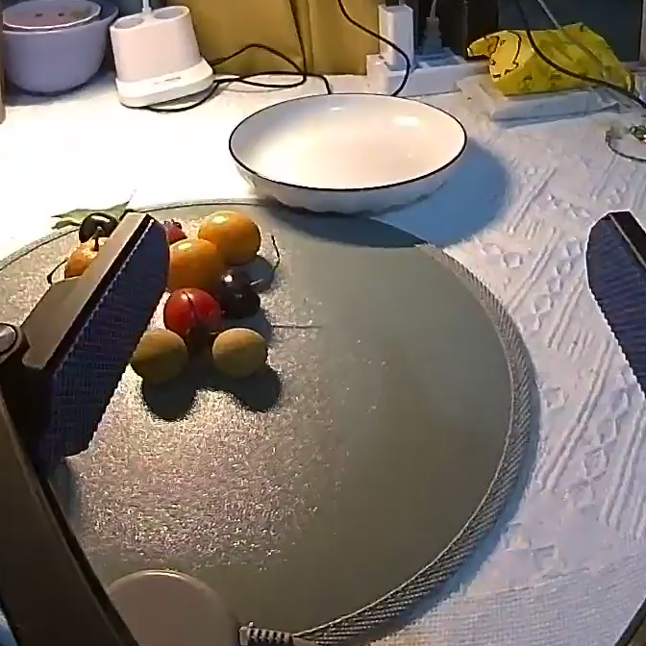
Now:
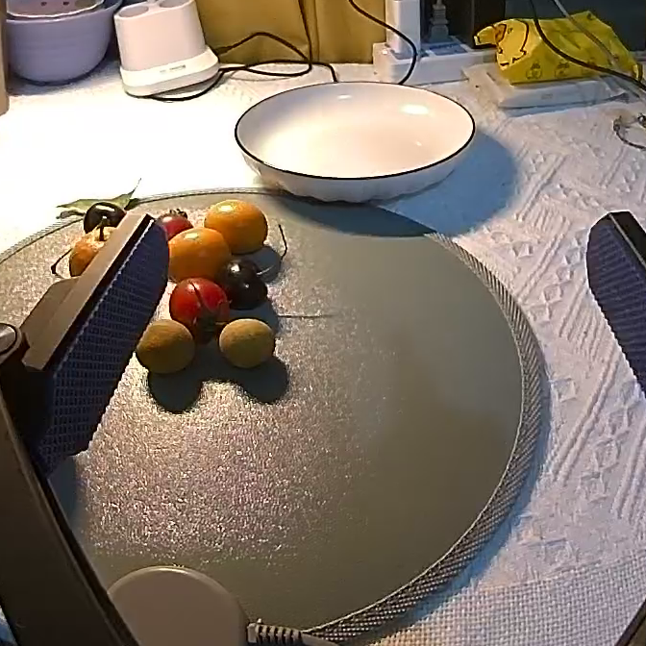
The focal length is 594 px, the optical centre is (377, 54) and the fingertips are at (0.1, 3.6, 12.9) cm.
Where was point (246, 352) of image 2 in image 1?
[238, 362]
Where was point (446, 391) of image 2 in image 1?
[435, 400]
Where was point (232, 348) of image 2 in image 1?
[224, 357]
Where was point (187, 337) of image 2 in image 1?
[181, 347]
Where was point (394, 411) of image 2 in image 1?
[384, 420]
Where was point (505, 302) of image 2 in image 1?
[495, 312]
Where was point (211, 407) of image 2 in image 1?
[204, 415]
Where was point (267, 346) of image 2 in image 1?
[260, 355]
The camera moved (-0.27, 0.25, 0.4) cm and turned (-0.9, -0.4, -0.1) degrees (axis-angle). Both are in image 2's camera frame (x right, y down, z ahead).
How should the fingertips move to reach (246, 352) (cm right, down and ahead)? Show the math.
Same point in image 1: (238, 362)
Lens distortion: too large to triangulate
Depth by eye ≈ 23.5 cm
Right of the camera ≈ -5.8 cm
Down from the camera ≈ 13.2 cm
Offset = (right, down, depth) − fingertips = (-5.8, 13.2, 23.5) − (0.1, 3.6, 12.9) = (-5.9, 9.6, 10.6) cm
Between the fingers? no
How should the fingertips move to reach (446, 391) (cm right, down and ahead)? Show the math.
Same point in image 1: (435, 400)
Lens distortion: too large to triangulate
Depth by eye ≈ 22.9 cm
Right of the camera ≈ 3.1 cm
Down from the camera ≈ 14.8 cm
Offset = (right, down, depth) − fingertips = (3.1, 14.8, 22.9) − (0.1, 3.6, 12.9) = (3.0, 11.2, 10.0) cm
Between the fingers? no
